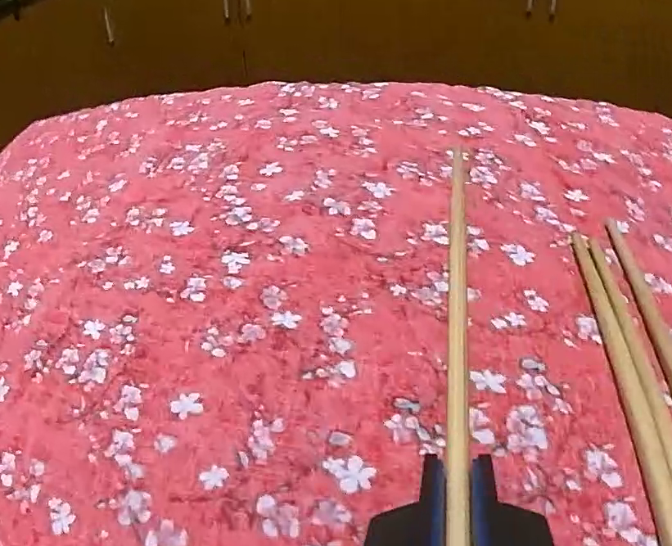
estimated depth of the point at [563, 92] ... 1.21 metres
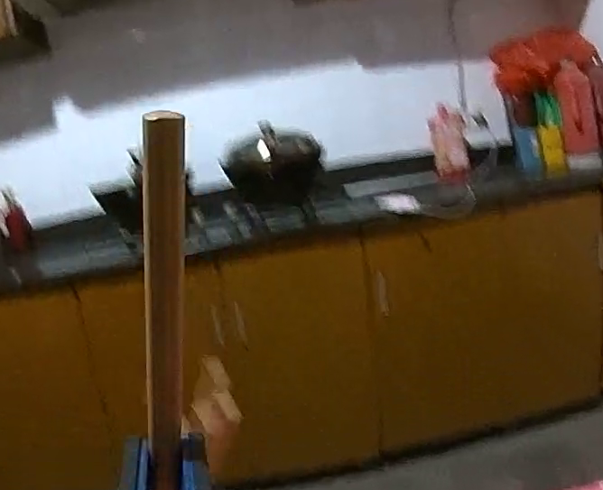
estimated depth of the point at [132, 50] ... 1.84 metres
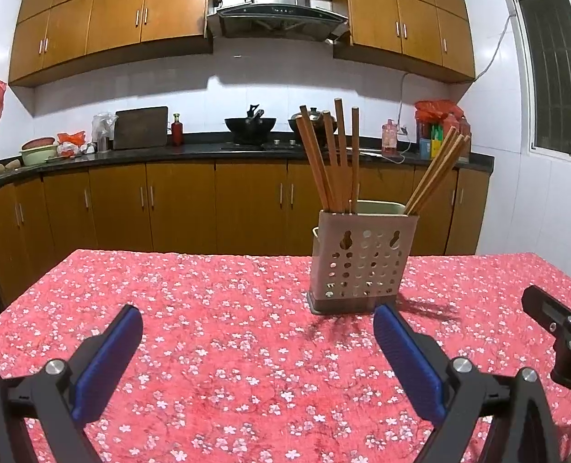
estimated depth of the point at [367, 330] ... 0.34 metres
